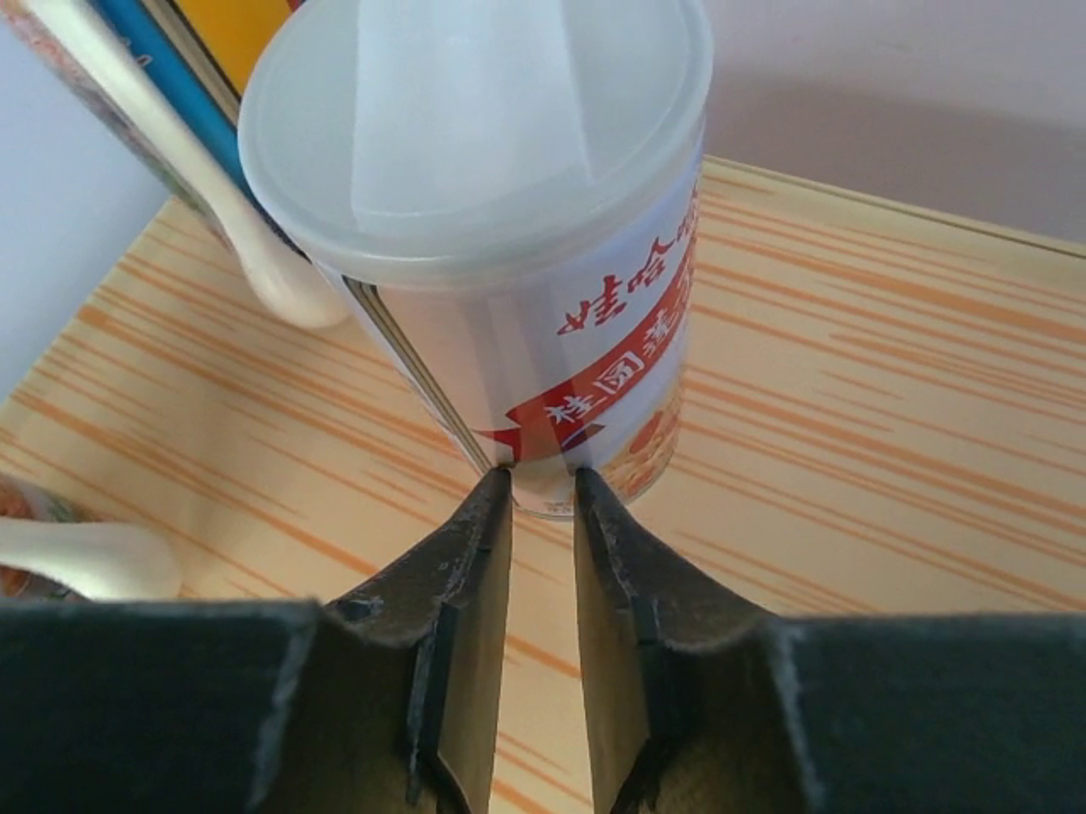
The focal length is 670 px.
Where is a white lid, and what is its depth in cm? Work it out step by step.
Pixel: (428, 139)
Edge pixels: (240, 142), (691, 142)
Span in the image = 691 - 240 = 451 px
True span ≈ 5.7 cm
Distance = focal length * true span / span in the image = 670 * 5.7 / 451 = 8.5 cm
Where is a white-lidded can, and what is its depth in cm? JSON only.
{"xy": [481, 161], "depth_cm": 7.7}
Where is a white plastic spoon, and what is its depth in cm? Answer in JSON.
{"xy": [107, 560], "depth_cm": 15.1}
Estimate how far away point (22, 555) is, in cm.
13.6
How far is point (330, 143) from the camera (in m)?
0.082
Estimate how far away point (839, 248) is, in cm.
20.2
